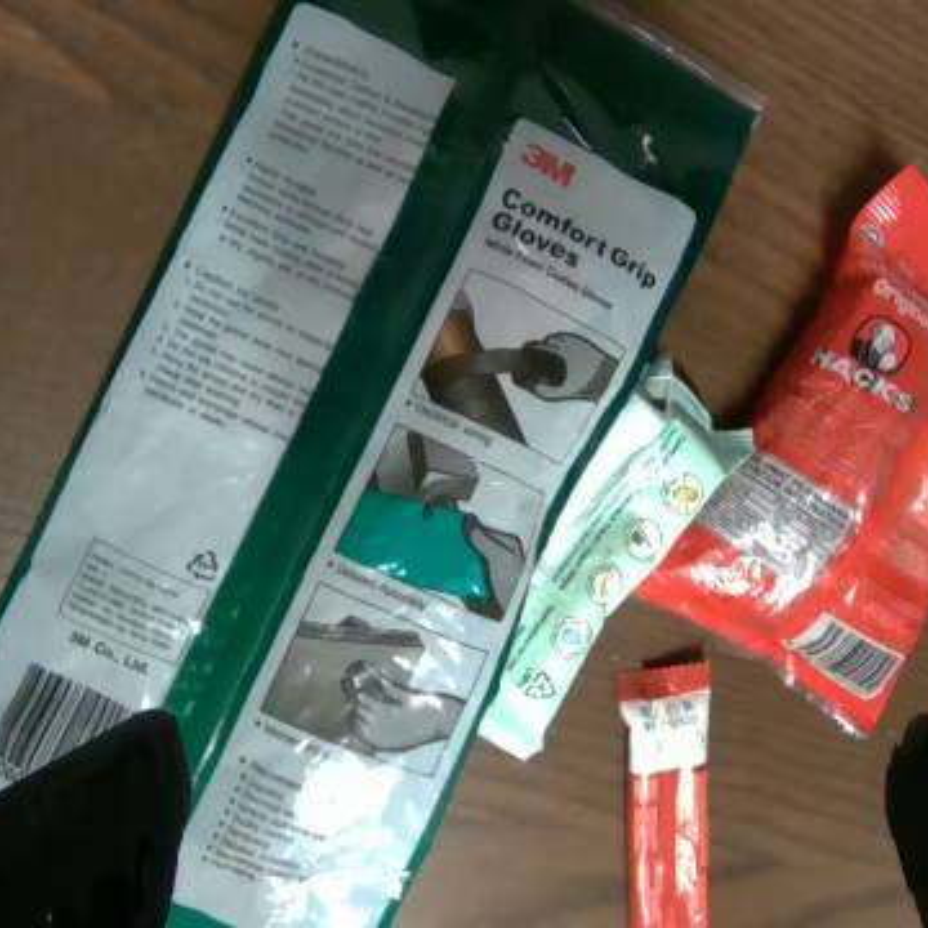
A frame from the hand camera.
Question: Need depth of the red snack bag seen at (913, 408) from the camera. (Unit: centimeters)
Answer: The camera is separated from the red snack bag seen at (913, 408) by 26.2cm.

Question: Need depth of the green glove pack seen at (454, 202) from the camera. (Unit: centimeters)
Answer: The camera is separated from the green glove pack seen at (454, 202) by 23.2cm.

Question: How far must the end effector travel sideways and vertically to aim directly at the green glove pack seen at (454, 202)? (Unit: centimeters)
Answer: Aiming the tool tip at the green glove pack seen at (454, 202) without moving forward requires 2.1cm to the left and 3.6cm up.

Question: I'm aiming for the red snack bag seen at (913, 408): left or right from here?
Answer: To grasp the red snack bag seen at (913, 408), the jaws have to slide right.

